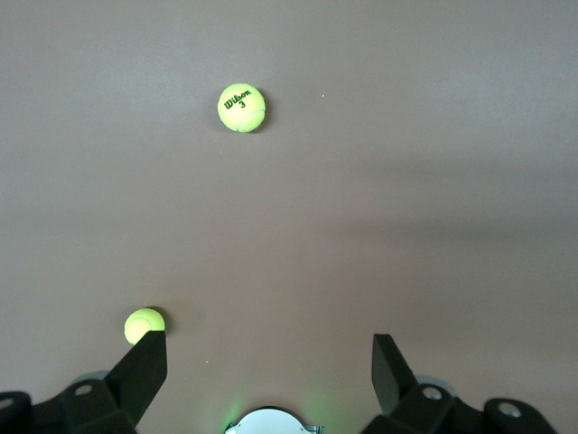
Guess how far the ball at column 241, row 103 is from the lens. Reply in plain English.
Approximately 0.490 m.

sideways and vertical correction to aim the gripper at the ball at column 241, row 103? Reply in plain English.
Move 0.061 m left and 0.197 m up to align with the ball at column 241, row 103.

